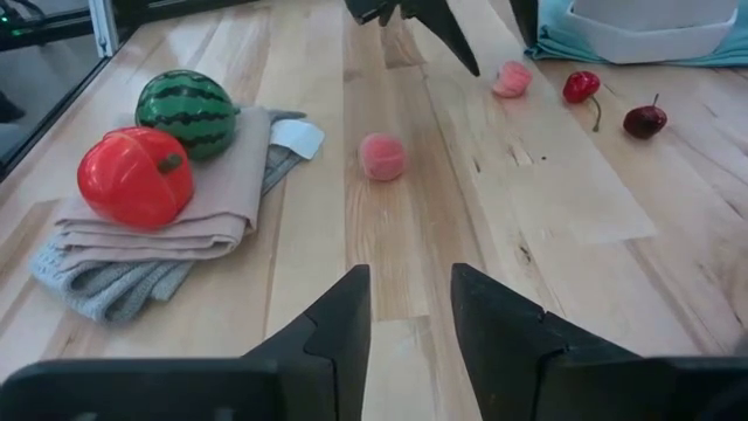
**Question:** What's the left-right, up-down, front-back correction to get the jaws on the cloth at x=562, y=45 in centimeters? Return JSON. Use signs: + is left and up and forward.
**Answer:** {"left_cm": -15.4, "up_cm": 7.8, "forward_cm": 26.8}

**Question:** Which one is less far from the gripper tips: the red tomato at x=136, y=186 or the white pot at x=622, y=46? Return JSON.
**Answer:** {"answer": "red tomato"}

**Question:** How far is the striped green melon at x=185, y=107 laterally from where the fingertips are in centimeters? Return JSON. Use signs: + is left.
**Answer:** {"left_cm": 13.0}

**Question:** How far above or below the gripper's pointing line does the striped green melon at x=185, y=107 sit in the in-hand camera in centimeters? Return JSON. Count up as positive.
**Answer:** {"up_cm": 3.5}

